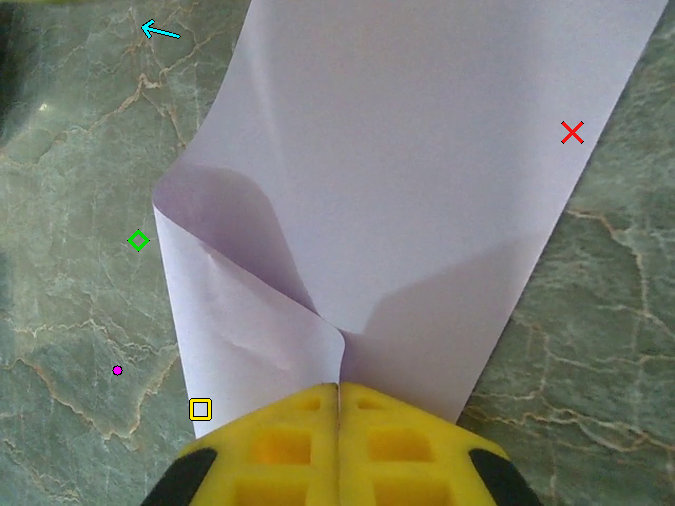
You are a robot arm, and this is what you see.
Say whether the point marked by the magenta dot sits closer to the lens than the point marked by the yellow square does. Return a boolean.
false
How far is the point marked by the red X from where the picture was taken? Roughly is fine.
The point marked by the red X sits about 7cm away.
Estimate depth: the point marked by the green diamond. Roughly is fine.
The point marked by the green diamond sits about 14cm away.
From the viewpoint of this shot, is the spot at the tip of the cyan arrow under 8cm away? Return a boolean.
false
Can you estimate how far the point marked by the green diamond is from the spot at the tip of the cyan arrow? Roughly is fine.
~8cm
